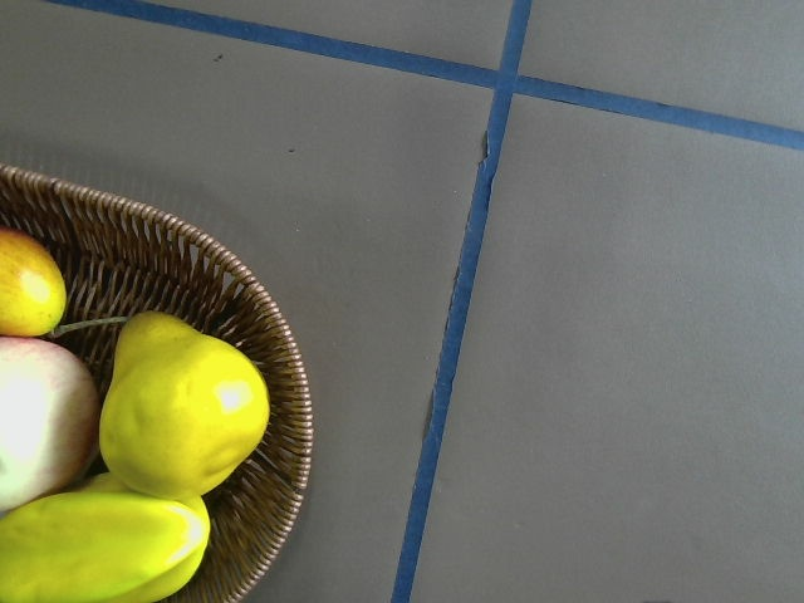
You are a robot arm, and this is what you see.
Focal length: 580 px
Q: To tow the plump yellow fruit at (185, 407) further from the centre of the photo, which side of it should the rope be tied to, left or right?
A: Left.
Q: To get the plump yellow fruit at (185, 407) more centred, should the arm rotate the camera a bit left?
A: Yes.
